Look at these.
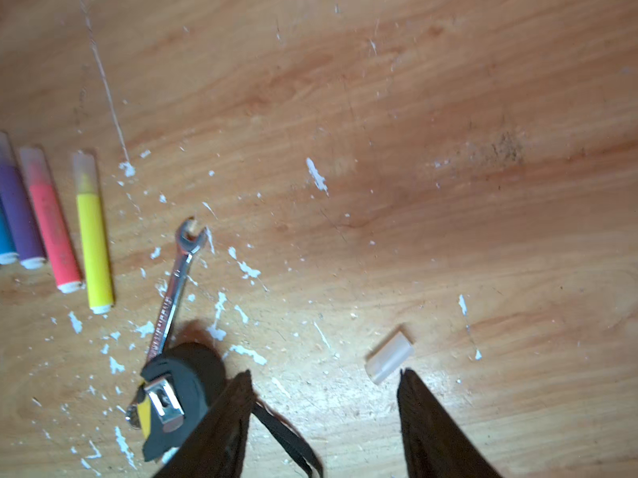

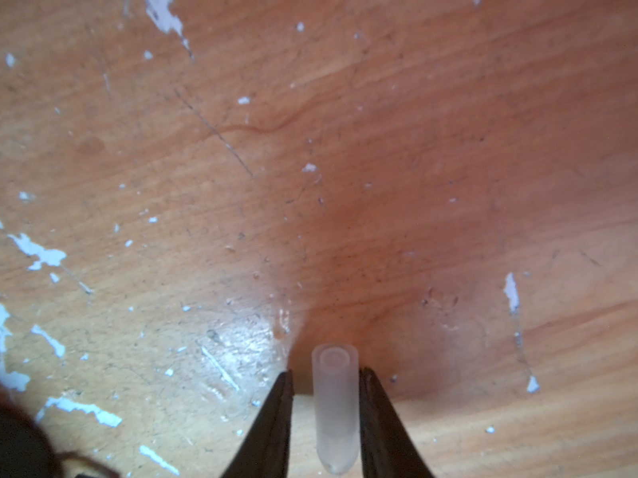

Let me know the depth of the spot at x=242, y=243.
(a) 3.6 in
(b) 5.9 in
a
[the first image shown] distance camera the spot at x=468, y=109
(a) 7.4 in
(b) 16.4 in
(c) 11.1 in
a
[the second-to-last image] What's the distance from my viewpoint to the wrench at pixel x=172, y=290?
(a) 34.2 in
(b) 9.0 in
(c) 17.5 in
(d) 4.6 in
b
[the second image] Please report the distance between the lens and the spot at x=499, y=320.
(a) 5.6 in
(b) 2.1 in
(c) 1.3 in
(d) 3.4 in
d
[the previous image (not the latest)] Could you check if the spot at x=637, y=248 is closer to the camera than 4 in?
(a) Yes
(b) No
b
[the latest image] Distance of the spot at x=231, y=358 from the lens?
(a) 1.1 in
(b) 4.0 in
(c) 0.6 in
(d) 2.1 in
b
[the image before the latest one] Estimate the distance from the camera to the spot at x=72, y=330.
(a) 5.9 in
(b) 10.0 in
b
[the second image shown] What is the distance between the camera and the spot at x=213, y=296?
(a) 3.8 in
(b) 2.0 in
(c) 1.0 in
a
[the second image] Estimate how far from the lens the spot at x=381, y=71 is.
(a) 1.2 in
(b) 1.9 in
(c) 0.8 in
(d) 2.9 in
d
